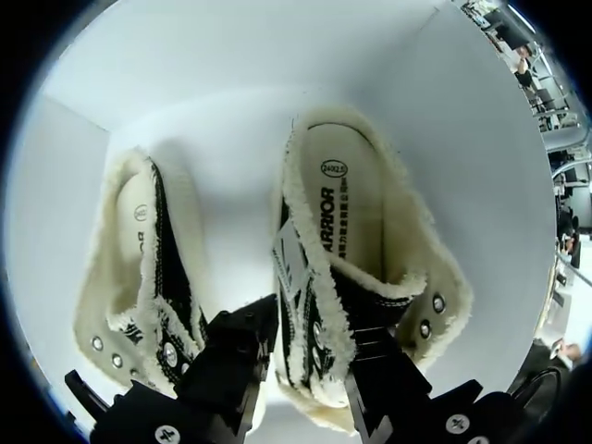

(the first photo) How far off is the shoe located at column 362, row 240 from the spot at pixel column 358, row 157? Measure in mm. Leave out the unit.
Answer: 55
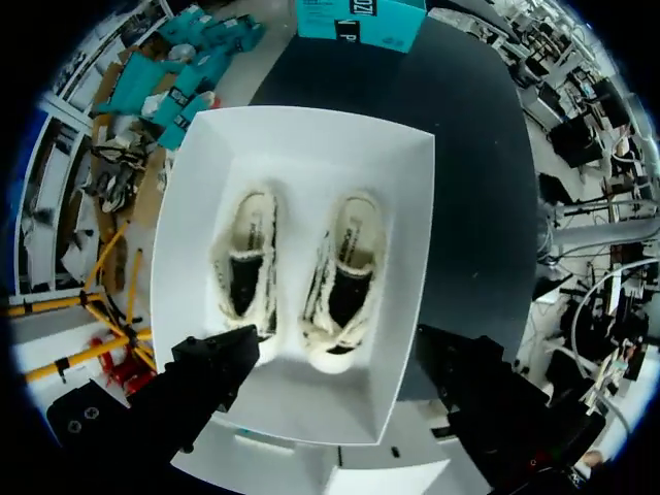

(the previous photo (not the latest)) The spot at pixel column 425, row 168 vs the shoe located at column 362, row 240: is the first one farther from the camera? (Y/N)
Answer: Y.
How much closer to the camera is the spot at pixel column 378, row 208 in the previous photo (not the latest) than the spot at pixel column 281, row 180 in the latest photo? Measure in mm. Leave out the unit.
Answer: 210
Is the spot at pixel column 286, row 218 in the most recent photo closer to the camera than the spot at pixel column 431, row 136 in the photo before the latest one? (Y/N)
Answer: N.
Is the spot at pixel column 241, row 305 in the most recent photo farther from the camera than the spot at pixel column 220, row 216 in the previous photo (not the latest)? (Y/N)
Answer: Y.
